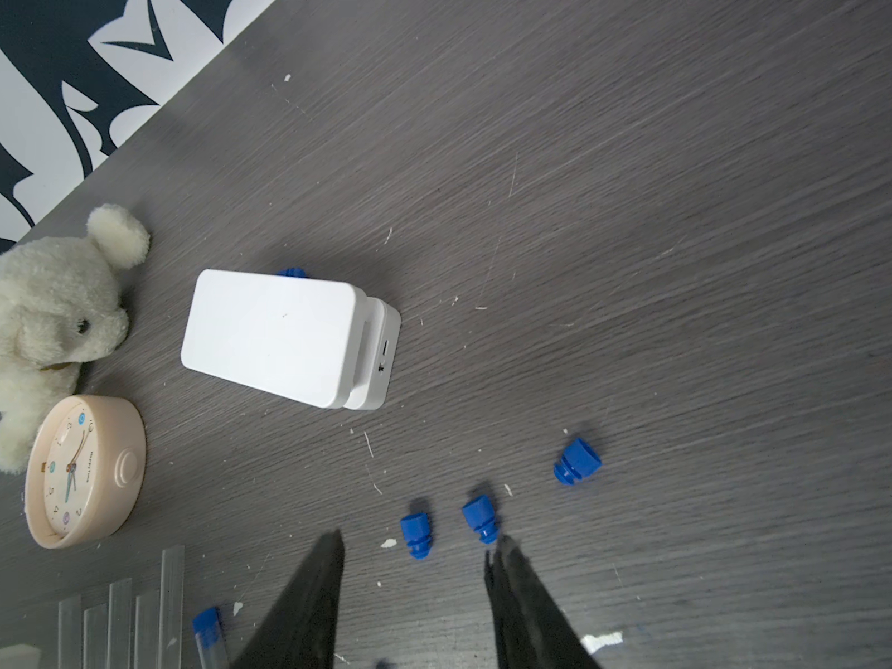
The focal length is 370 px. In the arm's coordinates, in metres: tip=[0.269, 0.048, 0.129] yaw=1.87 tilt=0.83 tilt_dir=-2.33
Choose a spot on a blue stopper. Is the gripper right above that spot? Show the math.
Blue stopper: pixel (581, 463)
Going straight down, the gripper lands at: (538, 490)
Gap right in the picture ≈ 0.024 m
Gap up in the picture ≈ 0.014 m
Picture right, in the arm's axes = (cos(yaw), sin(yaw)) = (cos(1.87), sin(1.87)) = (-0.295, 0.956)
Picture up, in the arm's axes = (-sin(yaw), cos(yaw)) = (-0.956, -0.295)
Move = gap right · picture right + gap up · picture up = 0.024 · (-0.295, 0.956) + 0.014 · (-0.956, -0.295) = (-0.020, 0.019) m
Target = tip + move = (0.269, 0.048) + (-0.020, 0.019) = (0.249, 0.067) m
Length of the move = √((-0.020)² + 0.019²) = 0.028 m
Lined up (within 0.02 m)? 0.028 ≥ 0.02, so no
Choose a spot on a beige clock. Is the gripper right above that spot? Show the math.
Beige clock: pixel (87, 456)
Going straight down, the gripper lands at: (538, 490)
Gap right in the picture ≈ -0.381 m
Gap up in the picture ≈ 0.008 m
Picture right, in the arm's axes = (cos(yaw), sin(yaw)) = (cos(1.87), sin(1.87)) = (-0.295, 0.956)
Picture up, in the arm's axes = (-sin(yaw), cos(yaw)) = (-0.956, -0.295)
Move = gap right · picture right + gap up · picture up = -0.381 · (-0.295, 0.956) + 0.008 · (-0.956, -0.295) = (0.105, -0.367) m
Target = tip + move = (0.269, 0.048) + (0.105, -0.367) = (0.374, -0.319) m
Length of the move = √(0.105² + (-0.367)²) = 0.382 m
Lined up (within 0.02 m)? 0.382 ≥ 0.02, so no
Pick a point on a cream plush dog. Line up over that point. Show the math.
Cream plush dog: pixel (42, 321)
Going straight down, the gripper lands at: (538, 490)
Gap right in the picture ≈ -0.386 m
Gap up in the picture ≈ 0.112 m
Picture right, in the arm's axes = (cos(yaw), sin(yaw)) = (cos(1.87), sin(1.87)) = (-0.295, 0.956)
Picture up, in the arm's axes = (-sin(yaw), cos(yaw)) = (-0.956, -0.295)
Move = gap right · picture right + gap up · picture up = -0.386 · (-0.295, 0.956) + 0.112 · (-0.956, -0.295) = (0.007, -0.402) m
Target = tip + move = (0.269, 0.048) + (0.007, -0.402) = (0.276, -0.354) m
Length of the move = √(0.007² + (-0.402)²) = 0.402 m
Lined up before moving (within 0.02 m)? 0.402 ≥ 0.02, so no
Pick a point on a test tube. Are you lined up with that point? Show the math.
Test tube: pixel (206, 623)
Going straight down, the gripper lands at: (538, 490)
Gap right in the picture ≈ -0.241 m
Gap up in the picture ≈ -0.099 m
Picture right, in the arm's axes = (cos(yaw), sin(yaw)) = (cos(1.87), sin(1.87)) = (-0.295, 0.956)
Picture up, in the arm's axes = (-sin(yaw), cos(yaw)) = (-0.956, -0.295)
Move = gap right · picture right + gap up · picture up = -0.241 · (-0.295, 0.956) + (-0.099) · (-0.956, -0.295) = (0.166, -0.201) m
Target = tip + move = (0.269, 0.048) + (0.166, -0.201) = (0.435, -0.153) m
Length of the move = √(0.166² + (-0.201)²) = 0.261 m
Lined up (within 0.02 m)? 0.261 ≥ 0.02, so no
